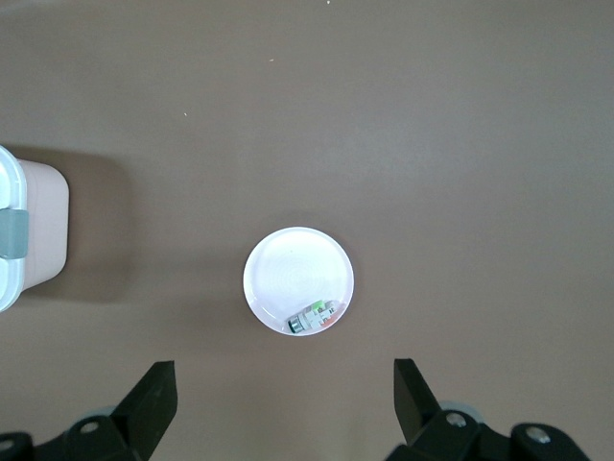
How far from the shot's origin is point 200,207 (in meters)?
0.626

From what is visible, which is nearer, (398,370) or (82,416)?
(398,370)

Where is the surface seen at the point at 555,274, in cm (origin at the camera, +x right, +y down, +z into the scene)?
(42.0, 7.2, 62.6)

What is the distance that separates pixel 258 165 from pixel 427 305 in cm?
37.2

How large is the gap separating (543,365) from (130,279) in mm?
732

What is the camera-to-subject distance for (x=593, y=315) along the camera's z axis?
2.072ft

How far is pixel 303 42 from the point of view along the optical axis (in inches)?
23.55

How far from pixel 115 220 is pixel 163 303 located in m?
0.163

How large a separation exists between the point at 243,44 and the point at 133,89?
0.196 m

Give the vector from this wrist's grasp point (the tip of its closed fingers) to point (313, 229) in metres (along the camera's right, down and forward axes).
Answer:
(0.018, -0.065, 0.462)

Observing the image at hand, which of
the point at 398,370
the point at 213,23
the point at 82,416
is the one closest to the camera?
the point at 398,370

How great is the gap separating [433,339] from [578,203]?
334 millimetres

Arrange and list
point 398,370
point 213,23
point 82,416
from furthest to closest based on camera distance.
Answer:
point 82,416, point 213,23, point 398,370

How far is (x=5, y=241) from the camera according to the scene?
0.477m

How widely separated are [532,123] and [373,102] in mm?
264

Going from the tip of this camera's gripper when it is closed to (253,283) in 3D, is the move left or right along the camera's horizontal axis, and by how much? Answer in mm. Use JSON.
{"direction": "left", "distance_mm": 83}

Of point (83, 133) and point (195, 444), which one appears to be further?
point (195, 444)

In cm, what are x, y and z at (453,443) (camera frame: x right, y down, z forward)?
(3.7, 5.4, 9.4)

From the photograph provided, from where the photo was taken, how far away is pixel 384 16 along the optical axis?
59.2 centimetres

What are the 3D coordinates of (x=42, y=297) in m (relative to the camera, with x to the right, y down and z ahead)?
(-0.467, 0.114, 0.644)

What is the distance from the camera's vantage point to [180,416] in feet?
2.166

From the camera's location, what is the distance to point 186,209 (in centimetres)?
62.7

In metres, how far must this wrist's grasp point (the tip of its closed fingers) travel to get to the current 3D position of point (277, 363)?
0.516

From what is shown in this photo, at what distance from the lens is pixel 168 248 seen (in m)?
0.633

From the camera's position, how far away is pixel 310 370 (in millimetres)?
649

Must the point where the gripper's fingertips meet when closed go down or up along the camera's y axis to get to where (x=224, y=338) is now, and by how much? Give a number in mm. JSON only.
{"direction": "down", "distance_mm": 126}
